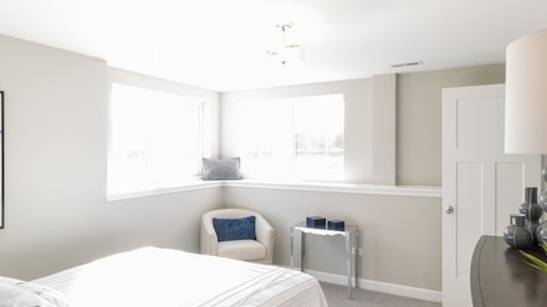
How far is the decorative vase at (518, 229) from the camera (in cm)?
164.8
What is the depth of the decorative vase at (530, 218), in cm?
174.9
